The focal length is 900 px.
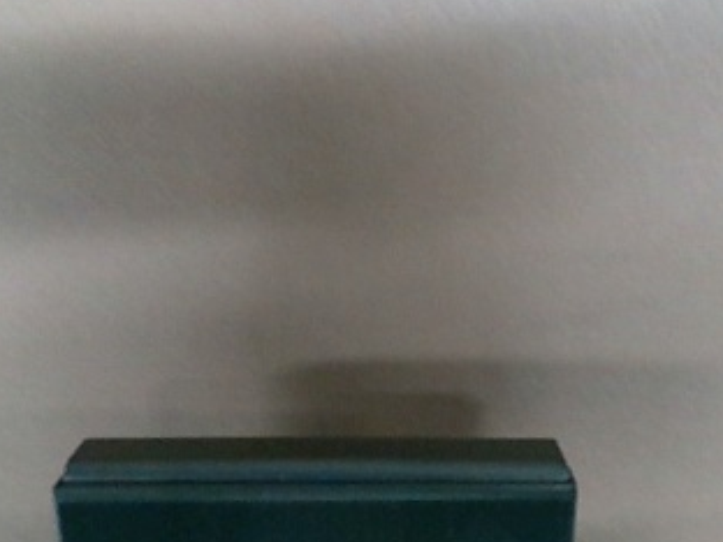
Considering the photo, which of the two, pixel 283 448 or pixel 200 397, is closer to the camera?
pixel 283 448

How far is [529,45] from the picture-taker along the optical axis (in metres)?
0.15

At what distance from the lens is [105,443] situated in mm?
138

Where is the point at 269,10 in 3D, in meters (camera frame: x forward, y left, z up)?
(0.147, 0.015, 0.041)

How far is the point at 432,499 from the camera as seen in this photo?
125mm

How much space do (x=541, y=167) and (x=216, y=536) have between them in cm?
7.9

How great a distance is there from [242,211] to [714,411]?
9.3 cm

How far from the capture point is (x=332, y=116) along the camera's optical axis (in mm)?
152

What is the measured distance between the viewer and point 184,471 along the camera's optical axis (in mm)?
128

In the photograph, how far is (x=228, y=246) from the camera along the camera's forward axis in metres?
0.16

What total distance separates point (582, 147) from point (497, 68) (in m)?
0.02

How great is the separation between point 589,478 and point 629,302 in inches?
1.39

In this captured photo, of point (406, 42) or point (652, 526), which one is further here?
point (652, 526)

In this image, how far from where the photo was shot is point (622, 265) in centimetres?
15.5

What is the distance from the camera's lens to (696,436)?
0.16 meters

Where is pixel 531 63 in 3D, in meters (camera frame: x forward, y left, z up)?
(0.147, -0.028, 0.033)

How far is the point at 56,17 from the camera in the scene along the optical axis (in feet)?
0.49

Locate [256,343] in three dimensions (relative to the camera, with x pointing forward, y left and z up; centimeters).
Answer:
(16.3, 1.9, -1.3)

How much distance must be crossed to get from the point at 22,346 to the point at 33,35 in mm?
55

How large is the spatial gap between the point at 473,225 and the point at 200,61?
0.05 meters
